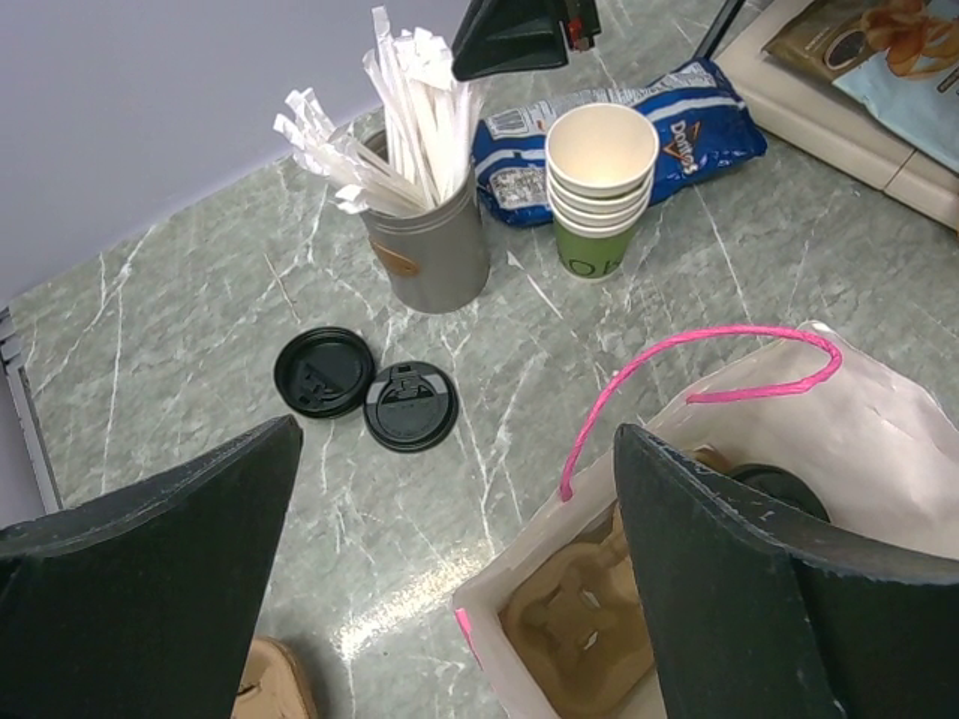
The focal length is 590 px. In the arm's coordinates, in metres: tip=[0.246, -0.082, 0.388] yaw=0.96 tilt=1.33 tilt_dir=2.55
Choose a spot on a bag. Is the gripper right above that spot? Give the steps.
Bag: at (841, 405)
Going straight down, the gripper lands at: (517, 579)
Offset right in the picture ≈ 0.174 m
Offset up in the picture ≈ 0.061 m
Picture right, in the arm's axes = (cos(yaw), sin(yaw)) = (cos(0.96), sin(0.96)) = (0.574, 0.819)
Picture up, in the arm's axes = (-sin(yaw), cos(yaw)) = (-0.819, 0.574)
Move = offset right × picture right + offset up × picture up = 0.174 × (0.574, 0.819) + 0.061 × (-0.819, 0.574) = (0.050, 0.178) m
Target = tip + move = (0.246, -0.082) + (0.050, 0.178) = (0.296, 0.096) m
Length of the move = √(0.050² + 0.178²) = 0.185 m
Lined up (within 0.02 m)? 0.185 ≥ 0.02, so no
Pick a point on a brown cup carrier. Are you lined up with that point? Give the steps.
Brown cup carrier: at (577, 622)
Going straight down, the gripper lands at: (517, 579)
Offset right in the picture ≈ 0.046 m
Offset up in the picture ≈ -0.034 m
Picture right, in the arm's axes = (cos(yaw), sin(yaw)) = (cos(0.96), sin(0.96)) = (0.574, 0.819)
Picture up, in the arm's axes = (-sin(yaw), cos(yaw)) = (-0.819, 0.574)
Move = offset right × picture right + offset up × picture up = 0.046 × (0.574, 0.819) + (-0.034) × (-0.819, 0.574) = (0.054, 0.018) m
Target = tip + move = (0.246, -0.082) + (0.054, 0.018) = (0.300, -0.064) m
Length of the move = √(0.054² + 0.018²) = 0.057 m
Lined up (within 0.02 m)? 0.057 ≥ 0.02, so no
